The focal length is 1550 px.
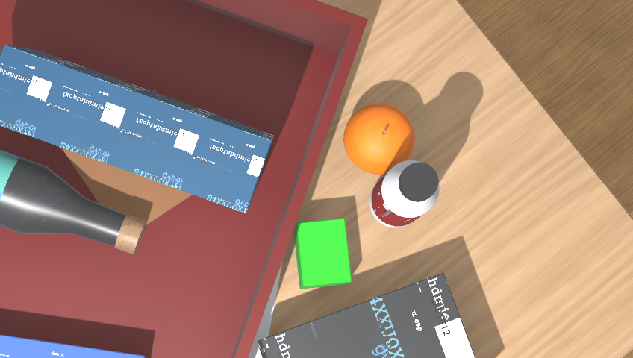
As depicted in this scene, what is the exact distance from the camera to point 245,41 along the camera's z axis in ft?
4.459

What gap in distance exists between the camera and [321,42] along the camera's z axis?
1.336 m

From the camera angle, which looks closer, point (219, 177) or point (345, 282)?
point (219, 177)

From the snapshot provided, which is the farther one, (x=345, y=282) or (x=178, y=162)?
(x=345, y=282)

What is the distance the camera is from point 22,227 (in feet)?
4.192

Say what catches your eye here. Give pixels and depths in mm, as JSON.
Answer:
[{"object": "box", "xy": [131, 127], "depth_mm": 1181}]

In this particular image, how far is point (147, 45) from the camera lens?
53.20 inches

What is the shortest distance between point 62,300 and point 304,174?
24.9 centimetres

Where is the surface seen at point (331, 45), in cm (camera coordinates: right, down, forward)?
(1.3, -11.5, 133.7)

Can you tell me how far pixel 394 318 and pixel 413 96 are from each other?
0.211 m

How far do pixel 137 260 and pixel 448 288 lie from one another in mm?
267

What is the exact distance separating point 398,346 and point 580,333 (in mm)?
183

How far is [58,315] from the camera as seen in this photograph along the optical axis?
1.315 m

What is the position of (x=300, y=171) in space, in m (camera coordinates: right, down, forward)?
(-0.013, -0.006, 1.239)

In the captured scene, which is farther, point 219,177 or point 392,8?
point 392,8

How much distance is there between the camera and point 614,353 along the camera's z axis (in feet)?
4.440

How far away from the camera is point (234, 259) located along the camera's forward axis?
133.3 cm

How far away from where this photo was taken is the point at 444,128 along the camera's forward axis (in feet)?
4.484
